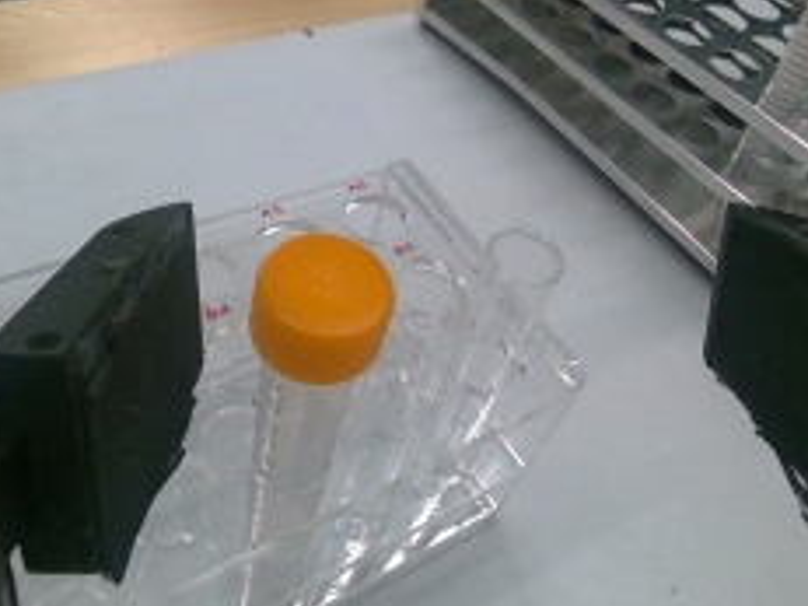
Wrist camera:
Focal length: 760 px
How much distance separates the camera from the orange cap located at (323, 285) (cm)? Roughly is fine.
Roughly 11 cm.
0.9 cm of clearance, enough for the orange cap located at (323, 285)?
no
